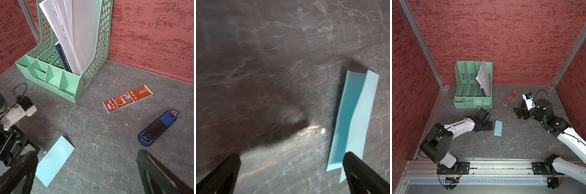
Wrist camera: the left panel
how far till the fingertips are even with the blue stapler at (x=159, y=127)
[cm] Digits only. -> 17.8
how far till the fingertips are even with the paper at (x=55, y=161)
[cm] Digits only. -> 15.3
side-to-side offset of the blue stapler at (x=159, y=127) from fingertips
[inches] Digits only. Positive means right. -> 8.2
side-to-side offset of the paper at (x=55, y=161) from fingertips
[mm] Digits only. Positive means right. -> -96
